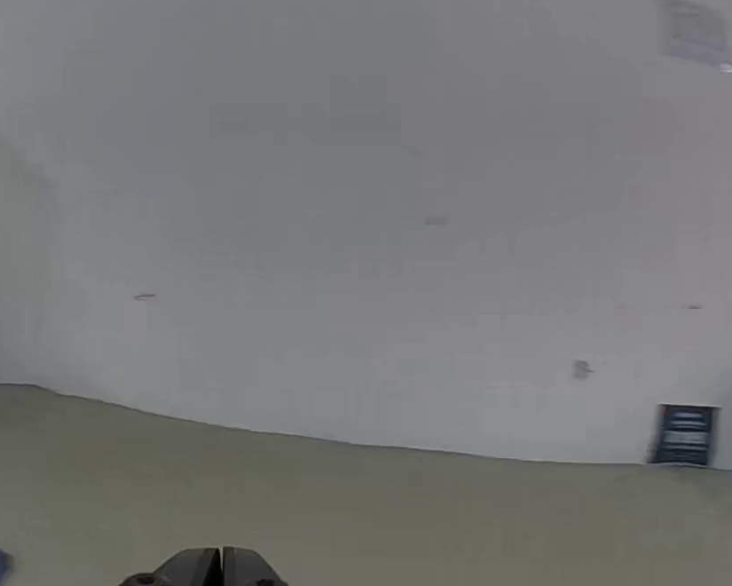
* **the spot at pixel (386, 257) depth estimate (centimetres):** 105
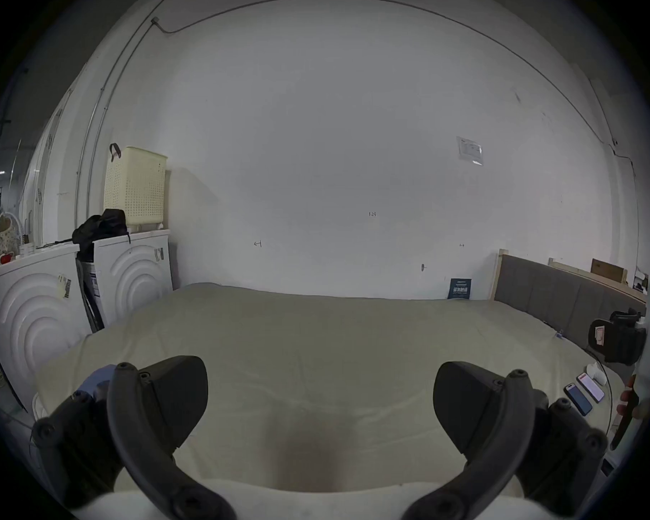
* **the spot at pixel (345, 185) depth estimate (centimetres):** 107
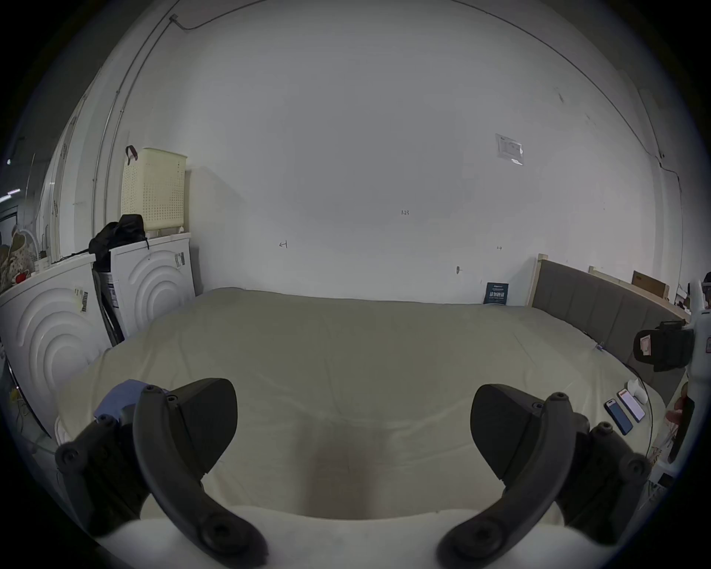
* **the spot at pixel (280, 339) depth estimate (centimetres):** 66
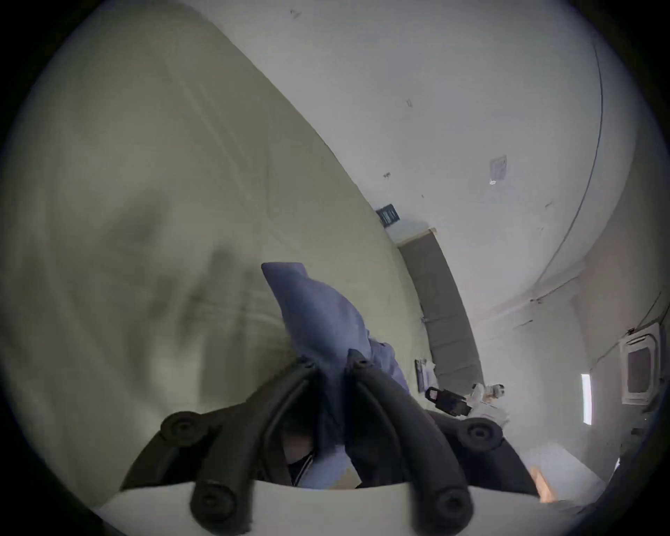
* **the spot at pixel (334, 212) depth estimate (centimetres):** 54
